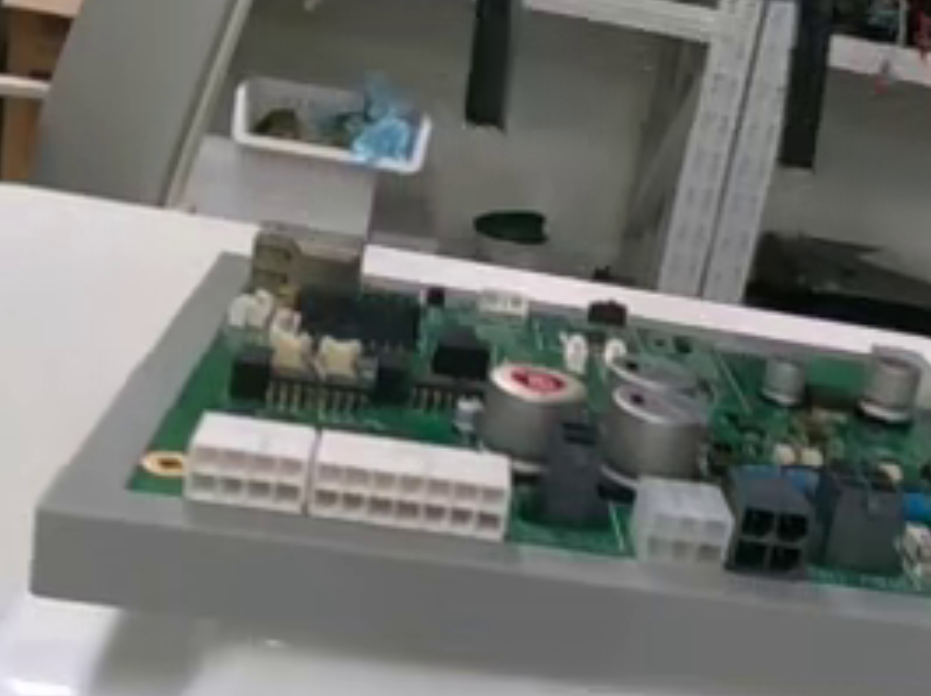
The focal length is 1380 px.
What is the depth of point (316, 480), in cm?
22.2
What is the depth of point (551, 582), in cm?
22.1
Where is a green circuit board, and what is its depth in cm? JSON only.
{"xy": [740, 428], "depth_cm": 30.4}
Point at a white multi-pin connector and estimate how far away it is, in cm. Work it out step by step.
Location: (222, 459)
Opposite edges: (186, 454), (308, 473)
Span in the image = √((308 - 186)² + (473 - 454)²) = 123 px
Physical span ≈ 1.9 cm
Distance from the camera = focal length · physical span / span in the image = 1380 · 1.9 / 123 = 21.3 cm
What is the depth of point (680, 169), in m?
2.829
